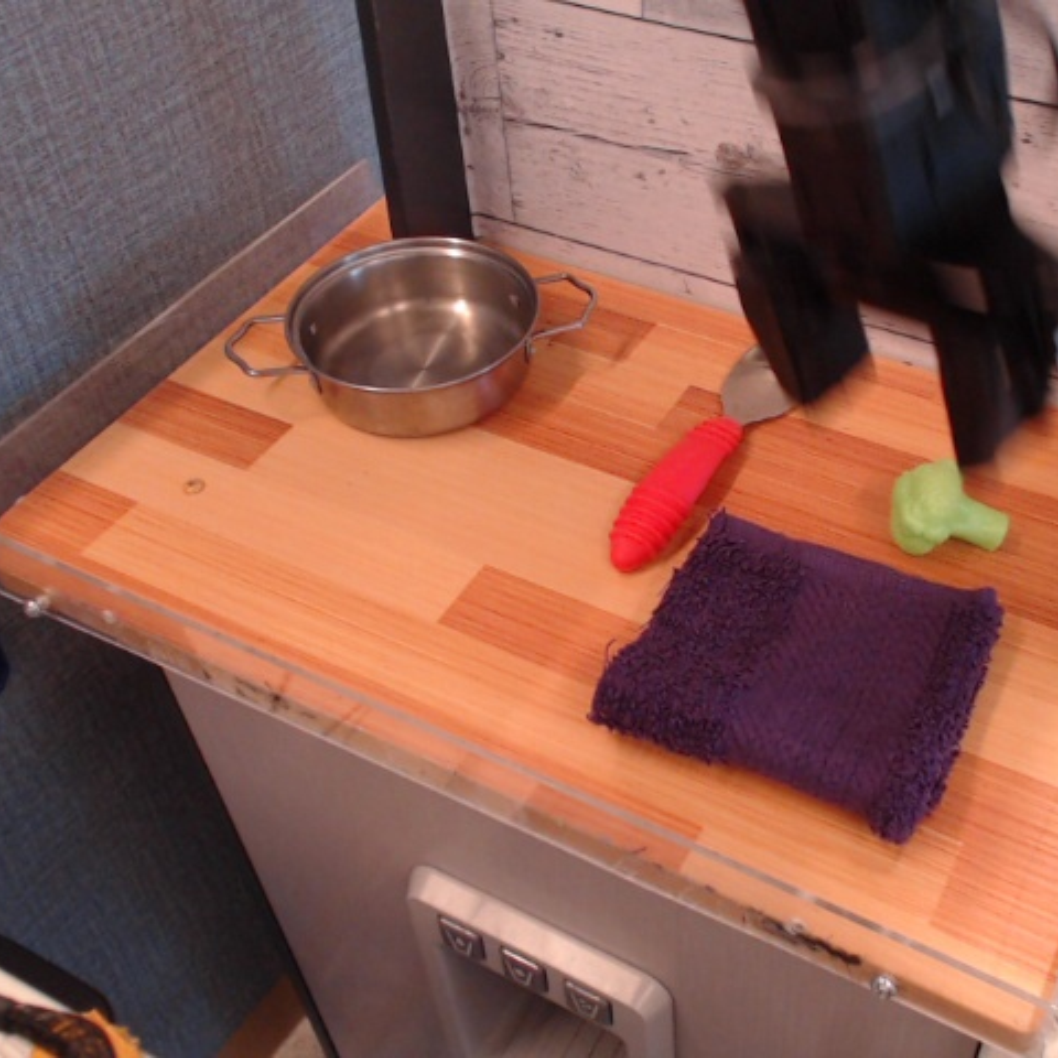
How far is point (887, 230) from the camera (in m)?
0.308
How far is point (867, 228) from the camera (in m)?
0.310
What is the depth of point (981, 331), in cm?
31.2
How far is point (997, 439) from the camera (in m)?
0.332
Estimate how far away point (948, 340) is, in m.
0.318
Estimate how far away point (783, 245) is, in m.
0.354
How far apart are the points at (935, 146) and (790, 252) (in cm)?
5.8
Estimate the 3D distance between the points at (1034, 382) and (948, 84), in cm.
7.9
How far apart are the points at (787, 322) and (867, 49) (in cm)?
9.5
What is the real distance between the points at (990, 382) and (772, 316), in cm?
6.7
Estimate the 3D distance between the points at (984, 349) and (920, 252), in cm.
2.8
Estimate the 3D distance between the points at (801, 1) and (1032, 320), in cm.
8.8
